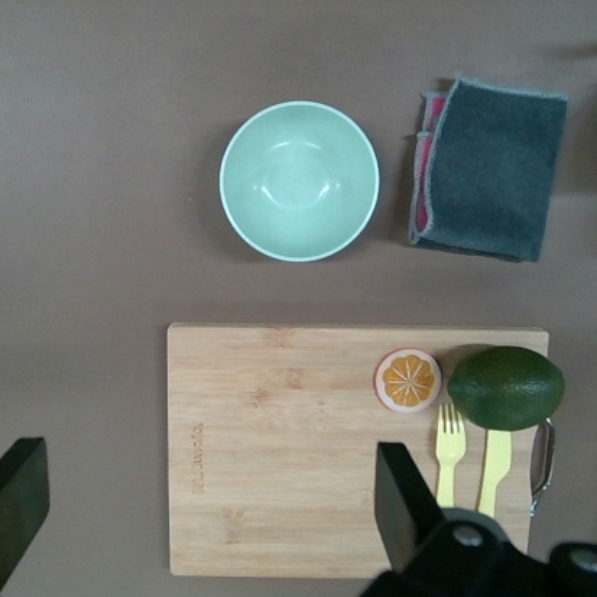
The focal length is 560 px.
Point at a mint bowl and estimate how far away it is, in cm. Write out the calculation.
Location: (299, 166)
Edge pixels: (299, 101), (299, 260)
Size in the image = 260 - 101 = 159 px
True size ≈ 12.0 cm
Distance from the camera = focal length × true size / size in the image = 560 × 12.0 / 159 = 42.3 cm
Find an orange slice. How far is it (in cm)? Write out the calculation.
Location: (409, 379)
Edge pixels: (375, 380), (440, 380)
Size in the image = 440 - 375 = 65 px
True size ≈ 5.6 cm
Distance from the camera = focal length × true size / size in the image = 560 × 5.6 / 65 = 48.2 cm
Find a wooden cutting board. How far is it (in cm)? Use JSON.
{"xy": [276, 417], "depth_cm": 48.9}
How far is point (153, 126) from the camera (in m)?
0.466
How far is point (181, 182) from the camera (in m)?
0.473
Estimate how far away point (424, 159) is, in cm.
45.4
